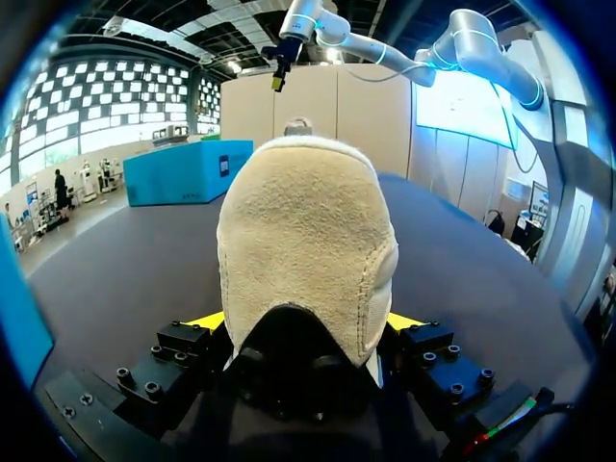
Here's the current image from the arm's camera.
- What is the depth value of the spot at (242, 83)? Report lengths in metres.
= 2.049
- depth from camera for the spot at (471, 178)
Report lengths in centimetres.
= 180.6
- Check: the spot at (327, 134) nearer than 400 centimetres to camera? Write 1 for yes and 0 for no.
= 1
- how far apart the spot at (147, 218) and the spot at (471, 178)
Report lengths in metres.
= 2.845
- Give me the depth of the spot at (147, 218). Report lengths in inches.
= 13.2
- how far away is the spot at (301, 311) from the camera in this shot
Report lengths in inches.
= 2.5
